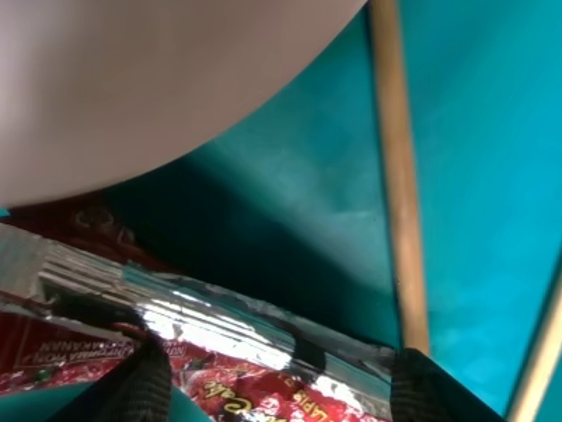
Question: Alignment to the pale plate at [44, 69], two components please: lateral and vertical. In centimetres, please. Reply in plain English.
Answer: To line the gripper up with the pale plate, it should move 4.4 cm to the left and 5.7 cm up.

Question: Moving forward 4.3 cm along where it's aimed, does the hand stay short of the pale plate?
Answer: No

